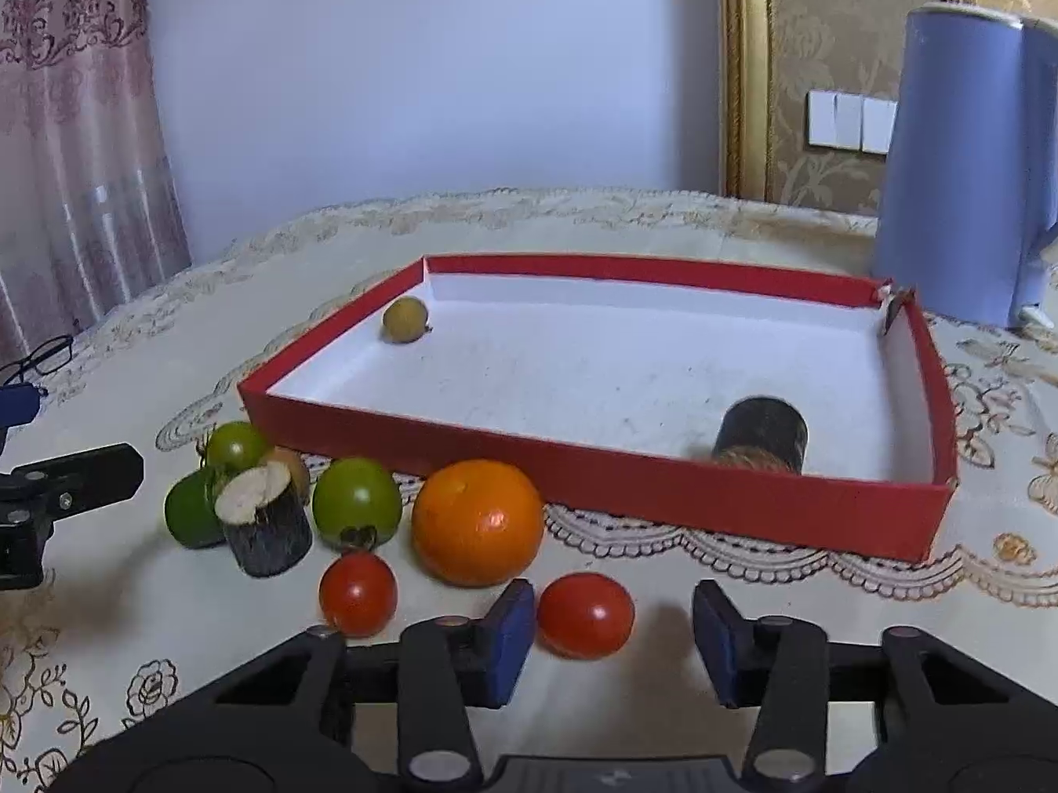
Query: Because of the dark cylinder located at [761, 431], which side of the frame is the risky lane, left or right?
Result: right
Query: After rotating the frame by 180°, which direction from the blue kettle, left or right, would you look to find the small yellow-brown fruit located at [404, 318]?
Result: right
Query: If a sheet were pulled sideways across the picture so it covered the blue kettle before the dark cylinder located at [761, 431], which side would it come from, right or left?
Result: right
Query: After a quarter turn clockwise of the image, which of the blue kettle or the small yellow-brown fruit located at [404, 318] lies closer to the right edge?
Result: the blue kettle
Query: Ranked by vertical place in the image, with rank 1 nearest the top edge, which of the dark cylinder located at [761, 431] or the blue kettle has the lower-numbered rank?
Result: the blue kettle
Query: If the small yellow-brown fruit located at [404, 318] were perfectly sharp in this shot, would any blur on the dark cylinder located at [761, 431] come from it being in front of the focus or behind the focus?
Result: in front of the focus
